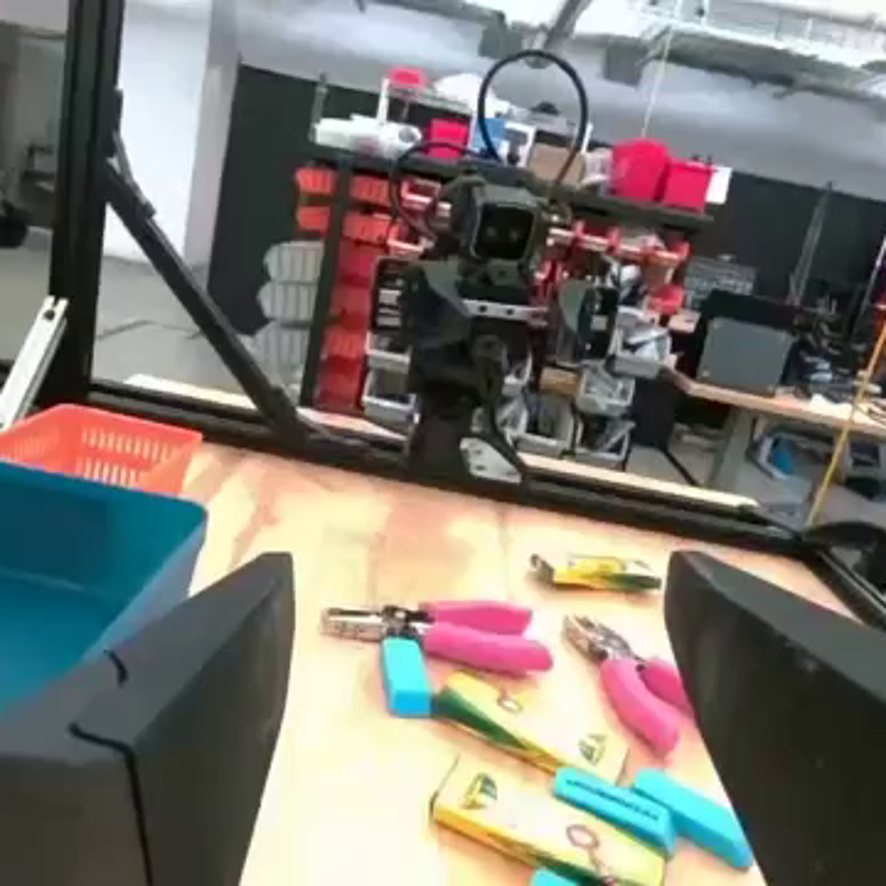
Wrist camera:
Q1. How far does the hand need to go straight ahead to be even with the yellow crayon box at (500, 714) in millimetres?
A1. 236 mm.

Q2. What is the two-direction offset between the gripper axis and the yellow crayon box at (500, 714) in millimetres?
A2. 39 mm right; 214 mm down.

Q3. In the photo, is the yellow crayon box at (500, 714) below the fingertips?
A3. Yes.

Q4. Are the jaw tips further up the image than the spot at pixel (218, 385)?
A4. No.

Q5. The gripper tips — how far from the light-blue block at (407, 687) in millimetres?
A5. 328 mm.

